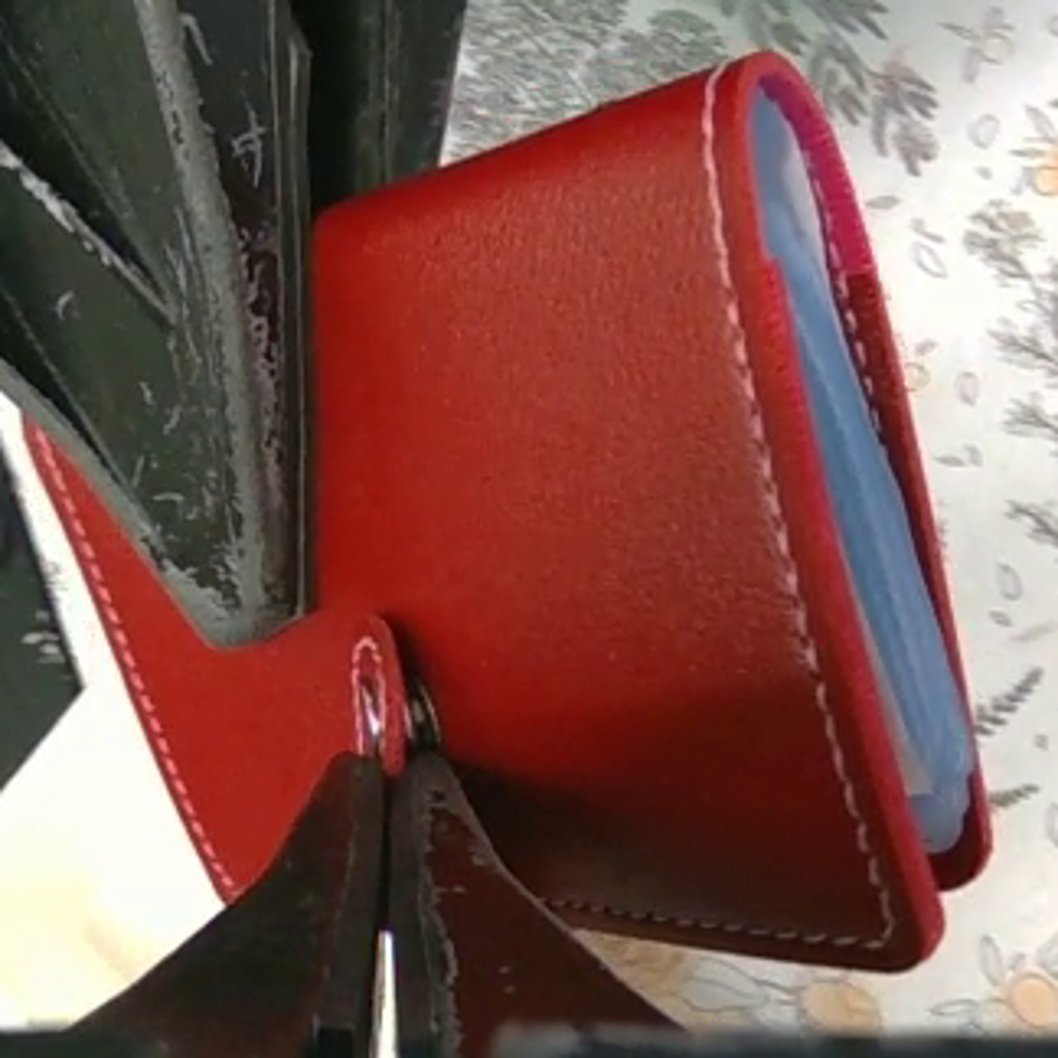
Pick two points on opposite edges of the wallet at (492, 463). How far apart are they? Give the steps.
Actual span ≈ 7.5 cm
Edges: (395, 184), (659, 939)
Span in the image = √((659 − 395)² + (939 − 184)²) = 800 px
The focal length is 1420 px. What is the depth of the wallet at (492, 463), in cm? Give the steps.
Depth = focal length × actual span / span in the image = 1420 × 7.5 / 800 = 13.3 cm
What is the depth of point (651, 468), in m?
0.120
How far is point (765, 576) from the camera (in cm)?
11.5
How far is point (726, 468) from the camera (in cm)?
11.5
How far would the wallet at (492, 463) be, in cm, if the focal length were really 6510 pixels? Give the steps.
Depth = focal length × actual span / span in the image = 6510 × 7.5 / 800 = 61.0 cm
